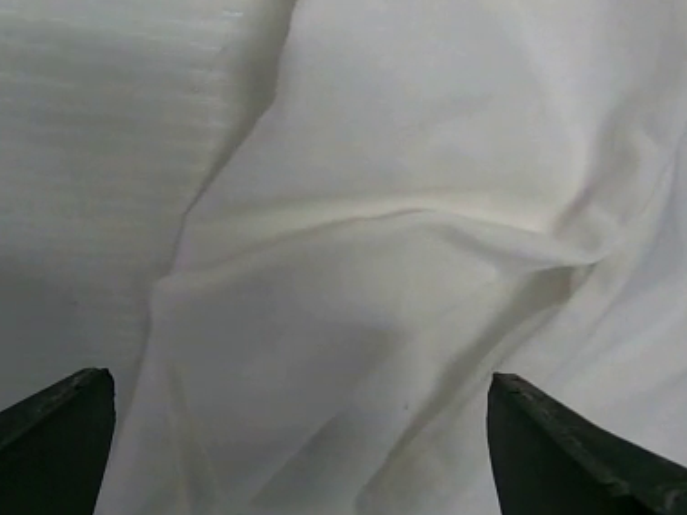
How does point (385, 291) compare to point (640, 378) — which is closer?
point (385, 291)

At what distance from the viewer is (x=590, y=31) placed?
17.8cm

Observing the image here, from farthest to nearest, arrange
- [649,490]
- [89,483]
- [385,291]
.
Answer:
[385,291], [89,483], [649,490]

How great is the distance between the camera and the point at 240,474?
0.202m

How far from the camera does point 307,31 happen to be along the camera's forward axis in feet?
0.525

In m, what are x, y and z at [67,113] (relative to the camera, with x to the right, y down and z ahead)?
(-0.059, -0.031, 0.153)

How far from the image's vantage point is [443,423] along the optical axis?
0.212m

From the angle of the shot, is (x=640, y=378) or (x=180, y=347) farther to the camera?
(x=640, y=378)

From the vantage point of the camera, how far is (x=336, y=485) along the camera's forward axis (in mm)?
212

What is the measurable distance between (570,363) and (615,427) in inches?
1.37

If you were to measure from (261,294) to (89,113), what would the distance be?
59mm

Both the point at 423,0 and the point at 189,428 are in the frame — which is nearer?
the point at 423,0

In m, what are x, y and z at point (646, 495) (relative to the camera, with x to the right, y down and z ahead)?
(0.035, 0.028, 0.081)

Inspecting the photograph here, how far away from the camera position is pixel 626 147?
0.631ft

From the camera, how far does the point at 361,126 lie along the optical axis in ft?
0.562

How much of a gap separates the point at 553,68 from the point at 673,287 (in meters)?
0.082

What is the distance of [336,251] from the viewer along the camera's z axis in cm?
18.2

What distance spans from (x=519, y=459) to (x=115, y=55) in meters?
0.114

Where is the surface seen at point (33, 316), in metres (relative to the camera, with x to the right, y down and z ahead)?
(-0.075, 0.014, 0.168)

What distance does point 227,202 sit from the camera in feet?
0.558

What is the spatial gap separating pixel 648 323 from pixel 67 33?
7.03 inches

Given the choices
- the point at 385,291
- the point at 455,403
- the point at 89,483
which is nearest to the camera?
the point at 89,483
